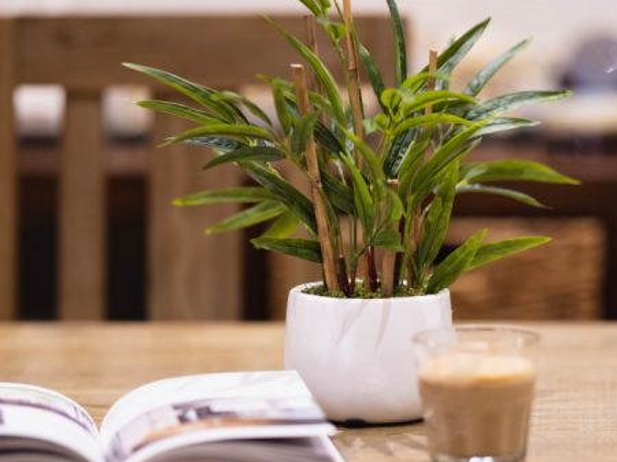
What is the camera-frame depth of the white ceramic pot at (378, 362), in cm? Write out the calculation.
Opposite edges: (285, 323), (452, 323)
Real size parallel to the image plane ≈ 11.8 cm
Apparent size = 452 − 285 = 167 px
Focal length ≈ 1940 px
Depth = focal length × real size / apparent size = 1940 × 11.8 / 167 = 137.1 cm
